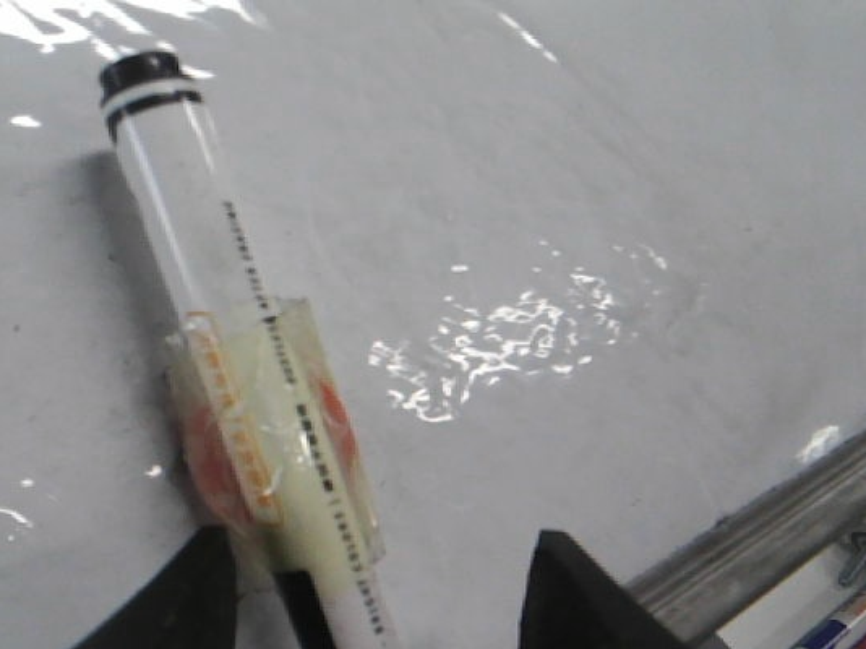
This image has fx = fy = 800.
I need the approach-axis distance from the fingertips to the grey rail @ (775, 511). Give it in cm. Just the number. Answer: 9.2
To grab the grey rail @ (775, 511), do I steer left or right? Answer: right
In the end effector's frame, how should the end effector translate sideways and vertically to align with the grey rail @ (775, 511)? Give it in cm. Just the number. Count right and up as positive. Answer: 10.8, -4.5
